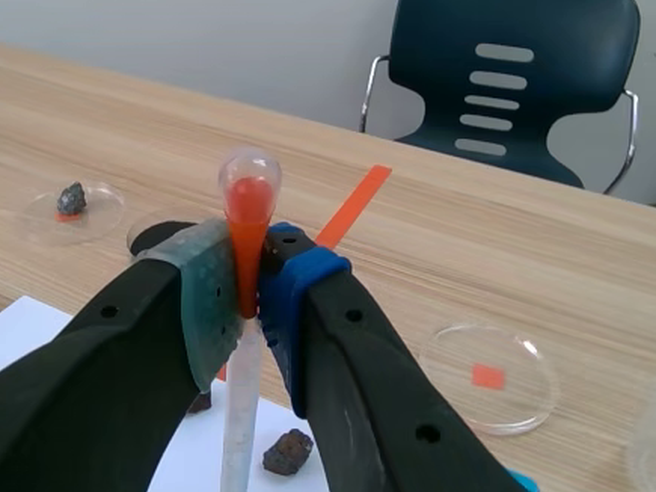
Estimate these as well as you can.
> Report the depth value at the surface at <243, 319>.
0.129 m
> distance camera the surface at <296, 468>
0.332 m
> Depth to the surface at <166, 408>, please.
0.098 m
